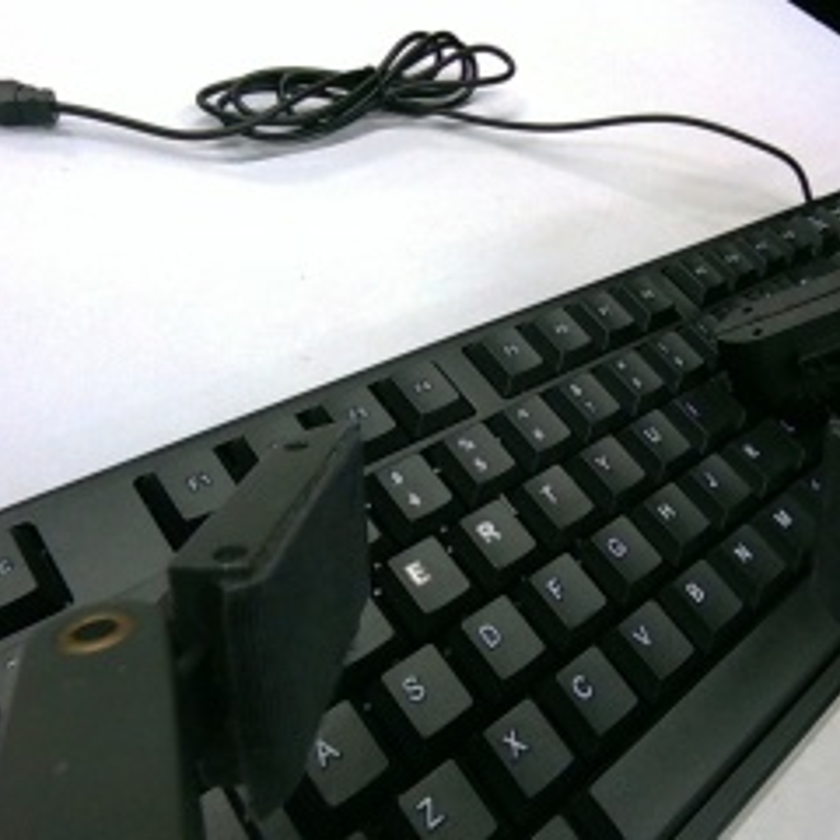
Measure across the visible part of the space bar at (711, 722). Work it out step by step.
True size ≈ 1.5 cm
Opposite edges: (686, 697), (741, 751)
Size in pixels = √((741 - 686)² + (751 - 697)²) = 77 px
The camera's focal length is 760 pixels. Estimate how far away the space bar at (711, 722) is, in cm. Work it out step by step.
Depth = focal length · true size / size in pixels = 760 · 1.5 / 77 = 14.8 cm
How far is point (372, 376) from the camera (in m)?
0.185
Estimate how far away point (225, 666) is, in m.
0.067
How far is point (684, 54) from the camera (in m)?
0.428
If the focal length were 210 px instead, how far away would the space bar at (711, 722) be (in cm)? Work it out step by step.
Depth = focal length · true size / size in pixels = 210 · 1.5 / 77 = 4.1 cm
